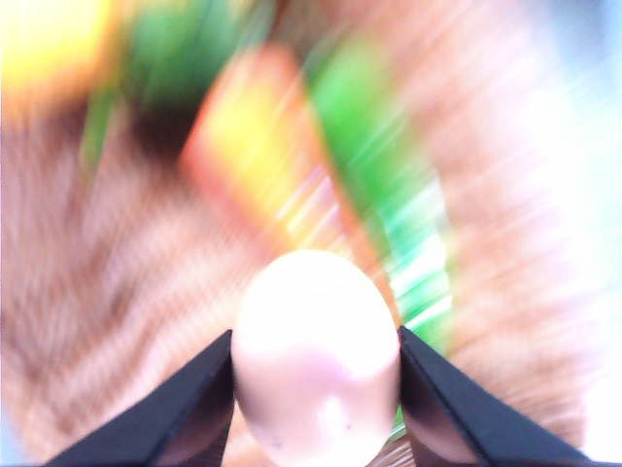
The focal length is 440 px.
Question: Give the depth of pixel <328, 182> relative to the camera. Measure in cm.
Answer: About 18.7 cm from the camera.

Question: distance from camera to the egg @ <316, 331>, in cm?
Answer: Somewhere near 8.7 cm.

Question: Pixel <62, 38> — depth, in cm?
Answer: Pixel <62, 38> sits about 14.6 cm away.

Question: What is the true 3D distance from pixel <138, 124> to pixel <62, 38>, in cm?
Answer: Estimated: 4.4 cm.

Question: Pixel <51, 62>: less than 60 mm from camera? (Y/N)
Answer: N.

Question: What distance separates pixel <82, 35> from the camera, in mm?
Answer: Depth: 148 mm.

